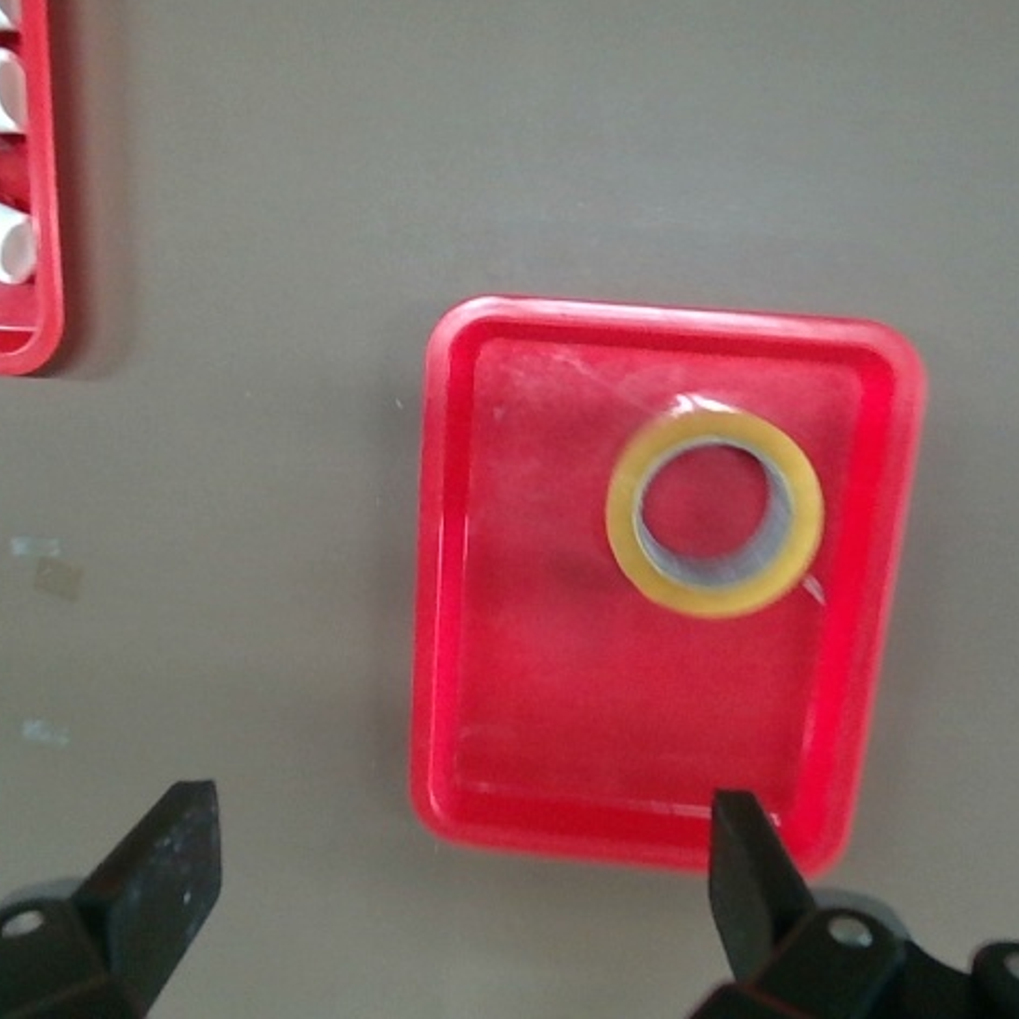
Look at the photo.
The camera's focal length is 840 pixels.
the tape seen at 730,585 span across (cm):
11
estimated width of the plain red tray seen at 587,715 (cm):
26
